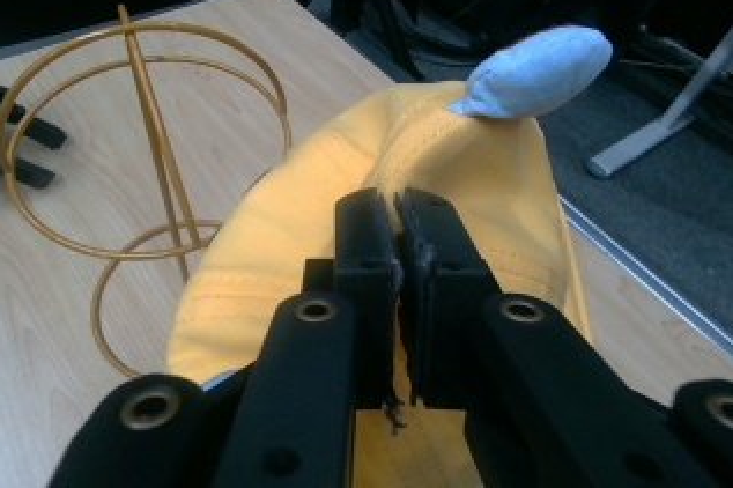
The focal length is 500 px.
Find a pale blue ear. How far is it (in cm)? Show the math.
Position in the image: (537, 72)
Edges: (456, 113), (609, 41)
Apparent size = sqrt((609 - 456)^2 + (113 - 41)^2) = 169 px
True size ≈ 3.7 cm
Distance = focal length * true size / apparent size = 500 * 3.7 / 169 = 10.9 cm
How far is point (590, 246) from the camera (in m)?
0.503
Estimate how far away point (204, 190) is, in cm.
50.3
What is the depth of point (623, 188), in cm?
140.7
